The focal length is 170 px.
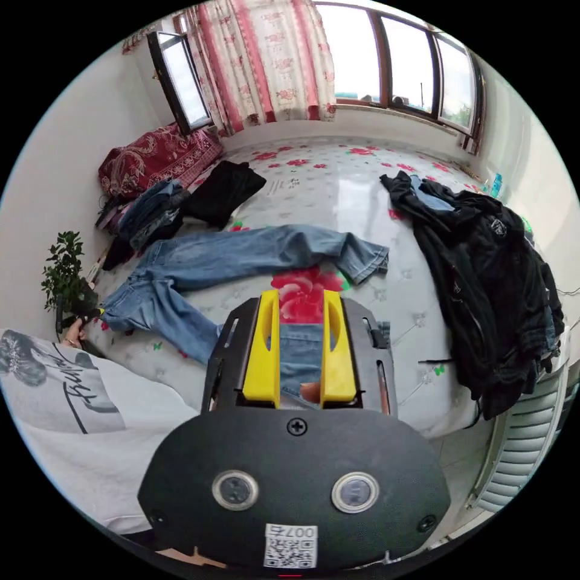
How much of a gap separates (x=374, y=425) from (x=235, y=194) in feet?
2.73

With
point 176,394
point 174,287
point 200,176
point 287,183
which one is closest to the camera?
point 176,394

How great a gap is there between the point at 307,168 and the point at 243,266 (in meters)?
0.86

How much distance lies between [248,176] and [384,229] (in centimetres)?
66.2

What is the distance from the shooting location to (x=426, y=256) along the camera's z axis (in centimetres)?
45.2

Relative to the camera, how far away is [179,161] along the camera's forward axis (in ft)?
3.27

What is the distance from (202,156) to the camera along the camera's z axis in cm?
119.8

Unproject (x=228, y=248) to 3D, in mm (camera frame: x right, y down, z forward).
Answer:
(-226, -171, 566)

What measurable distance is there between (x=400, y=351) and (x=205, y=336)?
0.51m

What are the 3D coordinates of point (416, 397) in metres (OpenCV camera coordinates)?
(0.289, 0.233, 0.285)

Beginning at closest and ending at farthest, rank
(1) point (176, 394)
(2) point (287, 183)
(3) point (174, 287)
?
(1) point (176, 394)
(3) point (174, 287)
(2) point (287, 183)

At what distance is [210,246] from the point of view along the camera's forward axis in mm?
579

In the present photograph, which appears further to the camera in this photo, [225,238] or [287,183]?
[287,183]

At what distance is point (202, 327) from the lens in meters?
0.43

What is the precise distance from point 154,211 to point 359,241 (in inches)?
34.80

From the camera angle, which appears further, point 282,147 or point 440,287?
point 282,147

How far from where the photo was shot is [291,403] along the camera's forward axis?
32.8 centimetres

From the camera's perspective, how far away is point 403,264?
18.19 inches

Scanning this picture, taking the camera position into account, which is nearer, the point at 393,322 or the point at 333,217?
the point at 393,322

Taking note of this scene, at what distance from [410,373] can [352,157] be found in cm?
137.5

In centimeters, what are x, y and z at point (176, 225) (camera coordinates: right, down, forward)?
(-59.4, -36.2, 71.1)

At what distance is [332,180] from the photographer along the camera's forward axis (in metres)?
0.78

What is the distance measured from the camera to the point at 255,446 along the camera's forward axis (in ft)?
0.13
